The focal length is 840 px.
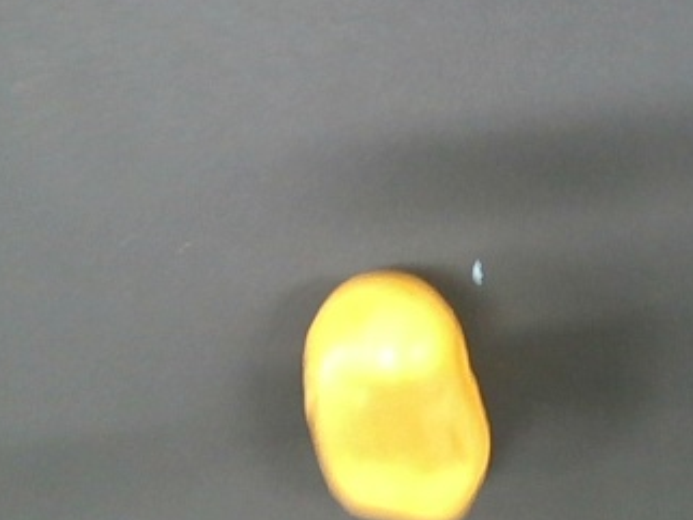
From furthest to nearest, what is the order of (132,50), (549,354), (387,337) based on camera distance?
(549,354), (132,50), (387,337)

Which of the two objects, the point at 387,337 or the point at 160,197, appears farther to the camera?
the point at 160,197

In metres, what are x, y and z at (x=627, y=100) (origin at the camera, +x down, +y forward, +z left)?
(-0.057, 0.291, -0.100)

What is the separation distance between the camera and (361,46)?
0.957ft

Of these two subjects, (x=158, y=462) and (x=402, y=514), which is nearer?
(x=402, y=514)

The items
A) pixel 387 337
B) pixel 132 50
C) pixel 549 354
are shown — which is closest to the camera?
pixel 387 337

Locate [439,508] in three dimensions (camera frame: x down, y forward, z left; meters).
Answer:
(0.086, 0.287, -0.032)

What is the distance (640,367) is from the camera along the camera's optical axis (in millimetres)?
318

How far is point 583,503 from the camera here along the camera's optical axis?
335 millimetres

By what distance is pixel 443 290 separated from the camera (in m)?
0.31

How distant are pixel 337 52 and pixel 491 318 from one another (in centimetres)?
11.3

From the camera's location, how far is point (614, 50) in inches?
11.30

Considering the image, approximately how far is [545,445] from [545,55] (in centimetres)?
15.3

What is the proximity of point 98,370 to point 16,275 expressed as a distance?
4.6cm

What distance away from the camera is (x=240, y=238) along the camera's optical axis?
0.31 metres

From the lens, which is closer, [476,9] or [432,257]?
[476,9]

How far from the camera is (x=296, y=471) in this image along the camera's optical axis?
0.34 metres

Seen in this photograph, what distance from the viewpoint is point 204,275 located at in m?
0.32

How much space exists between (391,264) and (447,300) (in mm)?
26

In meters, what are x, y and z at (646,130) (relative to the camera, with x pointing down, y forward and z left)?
(-0.047, 0.294, -0.109)

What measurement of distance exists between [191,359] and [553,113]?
0.537 ft

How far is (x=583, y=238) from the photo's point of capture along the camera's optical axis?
0.31 m

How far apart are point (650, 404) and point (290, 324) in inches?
5.74
